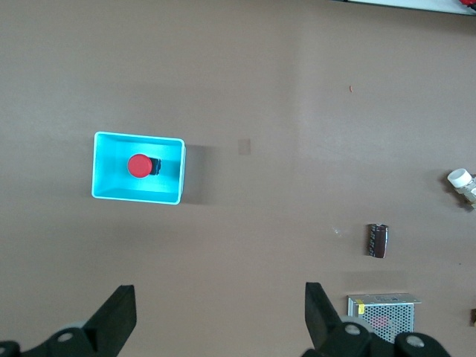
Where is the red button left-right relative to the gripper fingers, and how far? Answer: 0.15 meters to the left
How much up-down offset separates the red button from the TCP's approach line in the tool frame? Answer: 0.06 meters up
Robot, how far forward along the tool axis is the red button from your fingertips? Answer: 0.30 meters
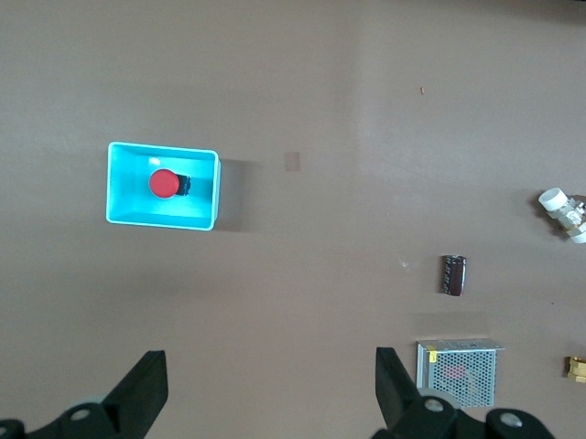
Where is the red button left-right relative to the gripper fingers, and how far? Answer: 0.16 meters to the left
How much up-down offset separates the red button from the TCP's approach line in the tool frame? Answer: 0.09 meters up
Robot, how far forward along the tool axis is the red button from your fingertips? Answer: 0.31 meters
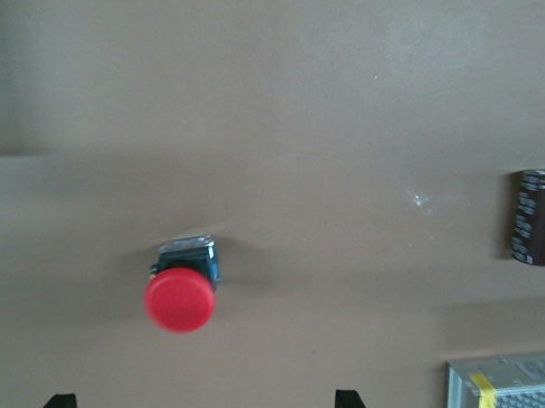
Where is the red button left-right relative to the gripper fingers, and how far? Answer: 0.02 meters to the left
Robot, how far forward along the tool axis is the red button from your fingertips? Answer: 0.08 meters
